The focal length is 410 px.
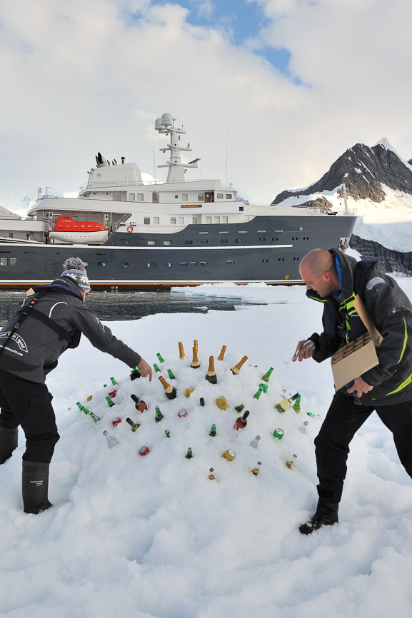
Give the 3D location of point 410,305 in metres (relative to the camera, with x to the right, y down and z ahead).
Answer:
(1.15, -0.02, 2.31)

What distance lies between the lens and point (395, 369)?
2.32 m

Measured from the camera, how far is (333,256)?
8.04 ft

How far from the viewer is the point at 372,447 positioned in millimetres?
3801

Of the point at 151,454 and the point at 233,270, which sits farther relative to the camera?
the point at 233,270

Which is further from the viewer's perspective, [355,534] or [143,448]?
[143,448]

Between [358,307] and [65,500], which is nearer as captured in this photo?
[358,307]

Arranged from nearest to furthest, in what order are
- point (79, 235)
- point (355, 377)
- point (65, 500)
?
point (355, 377), point (65, 500), point (79, 235)

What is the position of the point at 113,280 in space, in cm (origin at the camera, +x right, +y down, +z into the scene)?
(-676, -215, 2993)

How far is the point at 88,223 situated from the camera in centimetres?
2917

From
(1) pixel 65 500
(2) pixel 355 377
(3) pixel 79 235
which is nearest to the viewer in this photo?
(2) pixel 355 377

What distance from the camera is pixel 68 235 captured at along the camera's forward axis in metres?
29.1

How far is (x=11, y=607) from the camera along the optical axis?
6.61 ft

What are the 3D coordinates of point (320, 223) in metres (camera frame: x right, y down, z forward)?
(8.69, -6.57, 30.96)

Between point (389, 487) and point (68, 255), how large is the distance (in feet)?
92.7

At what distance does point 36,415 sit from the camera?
280 cm

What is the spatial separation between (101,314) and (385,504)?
1553cm

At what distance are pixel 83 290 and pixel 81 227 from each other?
2787cm

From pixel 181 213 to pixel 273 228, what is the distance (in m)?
7.00

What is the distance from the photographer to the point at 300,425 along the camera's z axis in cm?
340

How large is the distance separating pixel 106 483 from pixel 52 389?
320 cm

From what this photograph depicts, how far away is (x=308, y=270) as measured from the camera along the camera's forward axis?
96.4 inches

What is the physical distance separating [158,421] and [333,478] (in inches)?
51.8
